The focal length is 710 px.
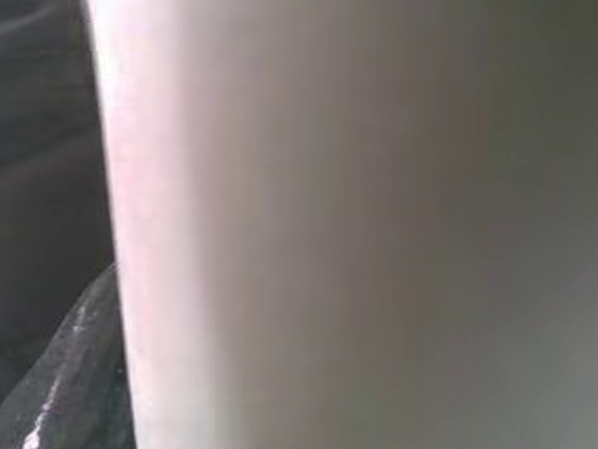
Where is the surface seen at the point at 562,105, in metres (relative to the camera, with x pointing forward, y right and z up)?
(0.046, 0.017, 0.008)

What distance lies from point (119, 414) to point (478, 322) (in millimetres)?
31

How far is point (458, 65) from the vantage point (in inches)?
1.79

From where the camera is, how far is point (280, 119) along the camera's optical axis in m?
0.05

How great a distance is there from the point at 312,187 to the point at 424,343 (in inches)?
0.60

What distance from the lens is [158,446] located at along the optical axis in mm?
61

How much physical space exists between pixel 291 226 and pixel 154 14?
18 millimetres

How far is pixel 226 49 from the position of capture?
0.157 feet

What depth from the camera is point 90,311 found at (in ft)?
0.23

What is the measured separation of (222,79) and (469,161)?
0.02m

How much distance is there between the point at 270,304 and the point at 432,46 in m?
0.02

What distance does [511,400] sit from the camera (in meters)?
0.06

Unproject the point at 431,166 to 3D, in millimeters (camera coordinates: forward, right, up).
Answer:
(49, 9, 4)

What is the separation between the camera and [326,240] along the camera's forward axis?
0.05 m

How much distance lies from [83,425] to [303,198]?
0.03 meters

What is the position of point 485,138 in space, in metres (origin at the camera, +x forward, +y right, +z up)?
(0.048, 0.012, 0.006)

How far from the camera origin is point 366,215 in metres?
0.05

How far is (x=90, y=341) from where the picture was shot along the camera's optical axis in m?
0.07
